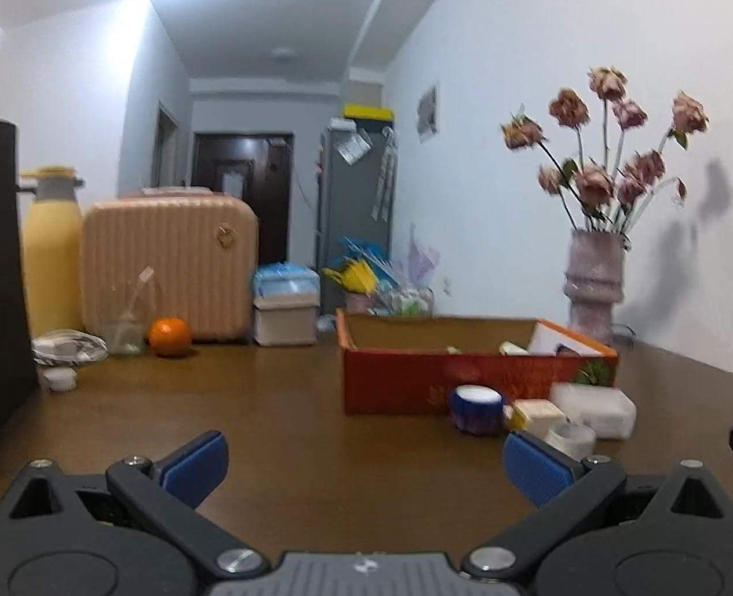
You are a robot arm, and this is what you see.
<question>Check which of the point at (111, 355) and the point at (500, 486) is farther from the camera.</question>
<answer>The point at (111, 355)</answer>
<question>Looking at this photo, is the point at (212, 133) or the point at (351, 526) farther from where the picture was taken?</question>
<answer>The point at (212, 133)</answer>
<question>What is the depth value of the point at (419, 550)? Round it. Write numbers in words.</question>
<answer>Twenty-two centimetres</answer>
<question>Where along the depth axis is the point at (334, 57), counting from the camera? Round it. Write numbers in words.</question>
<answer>Three hundred sixty-nine centimetres</answer>
